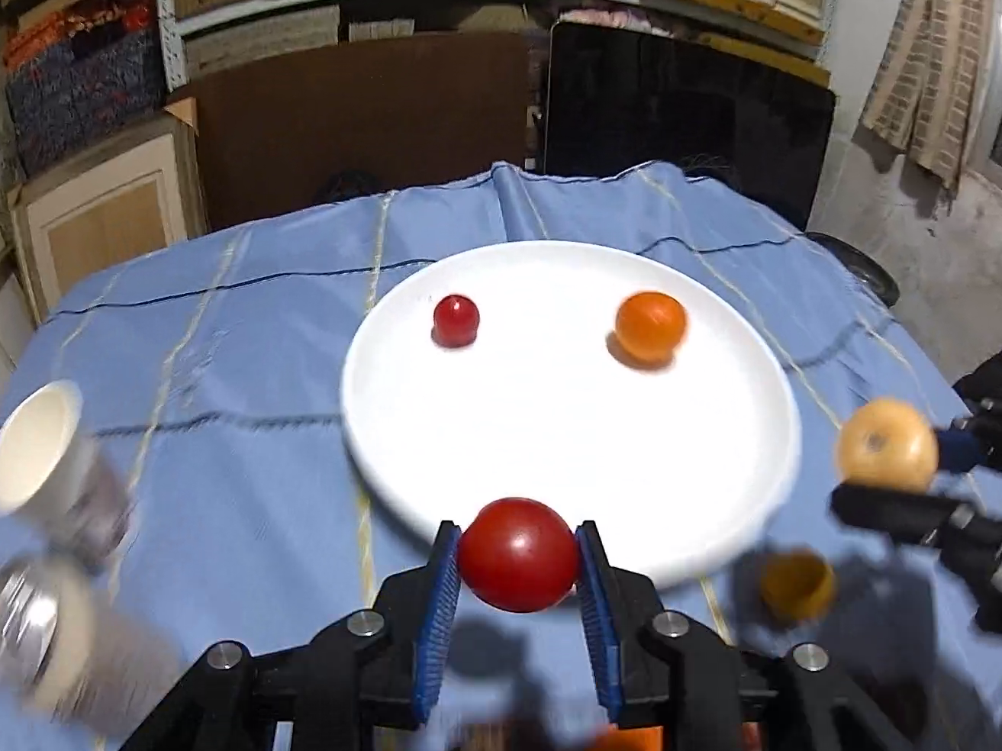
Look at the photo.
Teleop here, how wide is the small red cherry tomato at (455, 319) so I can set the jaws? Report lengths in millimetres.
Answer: 28 mm
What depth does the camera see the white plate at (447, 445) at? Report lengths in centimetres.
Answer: 24.3 cm
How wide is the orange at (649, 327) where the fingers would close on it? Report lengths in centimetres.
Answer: 4.3 cm
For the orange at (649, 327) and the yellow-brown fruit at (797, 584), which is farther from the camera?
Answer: the orange
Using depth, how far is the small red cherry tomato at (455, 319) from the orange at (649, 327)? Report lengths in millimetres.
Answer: 117 mm
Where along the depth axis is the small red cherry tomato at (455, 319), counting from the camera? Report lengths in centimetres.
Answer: 27.7 cm
